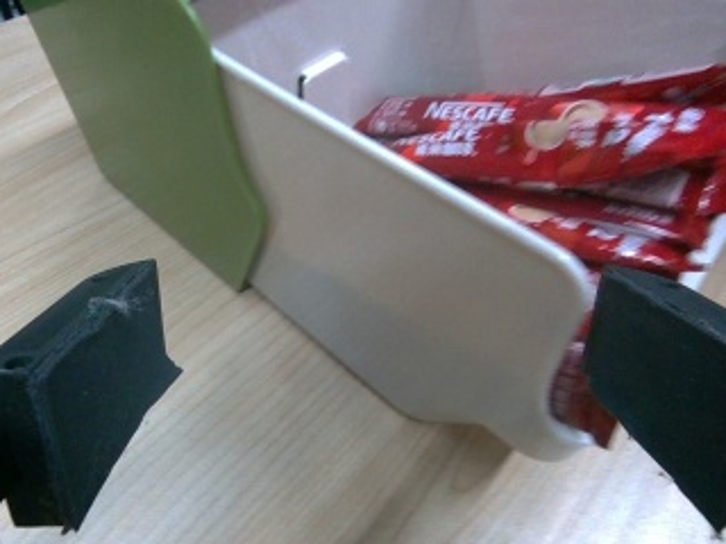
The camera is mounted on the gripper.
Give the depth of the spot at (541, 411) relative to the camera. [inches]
5.0 inches

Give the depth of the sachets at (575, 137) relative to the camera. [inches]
6.2 inches

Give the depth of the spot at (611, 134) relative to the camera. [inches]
6.0 inches

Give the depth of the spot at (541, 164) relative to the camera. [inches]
6.4 inches

